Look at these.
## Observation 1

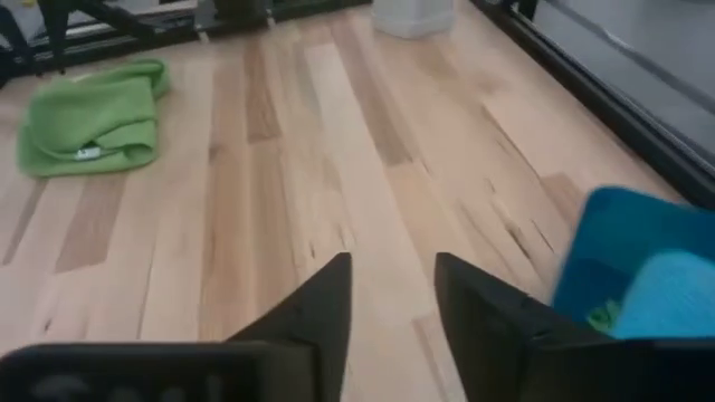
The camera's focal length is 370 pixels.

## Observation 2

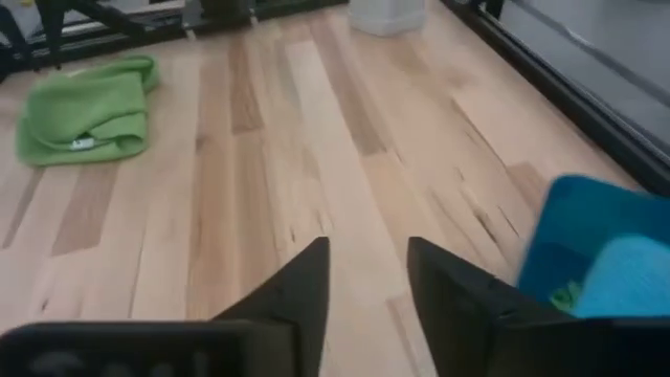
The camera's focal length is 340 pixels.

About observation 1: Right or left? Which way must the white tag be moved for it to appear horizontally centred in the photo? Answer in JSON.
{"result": "right"}
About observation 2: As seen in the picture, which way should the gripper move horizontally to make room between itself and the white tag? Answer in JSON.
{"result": "right"}
